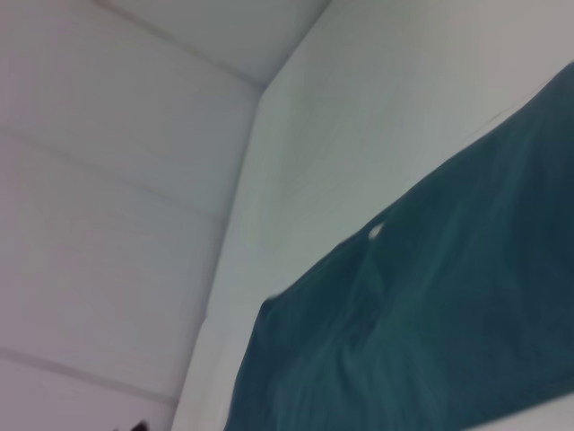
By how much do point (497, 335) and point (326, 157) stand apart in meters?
0.462

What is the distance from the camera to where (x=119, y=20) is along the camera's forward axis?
1.163 metres

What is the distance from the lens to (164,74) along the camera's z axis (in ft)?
3.893

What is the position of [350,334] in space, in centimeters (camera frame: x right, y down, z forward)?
(5.5, 11.1, 51.5)

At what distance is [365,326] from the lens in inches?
19.53

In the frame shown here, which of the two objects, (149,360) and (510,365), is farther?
(149,360)

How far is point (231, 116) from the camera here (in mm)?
1252

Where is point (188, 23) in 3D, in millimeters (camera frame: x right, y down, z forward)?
(-221, -413, 1165)

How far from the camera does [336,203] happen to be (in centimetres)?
67.8

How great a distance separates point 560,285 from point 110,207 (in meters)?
0.881

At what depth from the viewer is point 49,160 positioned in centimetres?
101.5

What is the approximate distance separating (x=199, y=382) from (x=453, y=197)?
0.592 metres

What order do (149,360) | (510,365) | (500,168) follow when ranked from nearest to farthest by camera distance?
1. (510,365)
2. (500,168)
3. (149,360)

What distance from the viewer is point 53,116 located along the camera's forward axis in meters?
1.045

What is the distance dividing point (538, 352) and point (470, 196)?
154mm

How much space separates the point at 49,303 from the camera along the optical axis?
0.926 m

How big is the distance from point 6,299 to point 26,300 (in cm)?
2.9

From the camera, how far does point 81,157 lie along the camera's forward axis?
3.432 ft

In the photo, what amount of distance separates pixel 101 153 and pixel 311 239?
0.561 metres

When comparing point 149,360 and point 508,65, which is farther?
point 149,360

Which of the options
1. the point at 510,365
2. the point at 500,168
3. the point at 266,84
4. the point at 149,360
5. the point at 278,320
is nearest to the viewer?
the point at 510,365

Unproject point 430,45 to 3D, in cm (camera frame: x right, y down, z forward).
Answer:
(15.5, -19.4, 61.8)

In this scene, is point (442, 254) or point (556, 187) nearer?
point (556, 187)
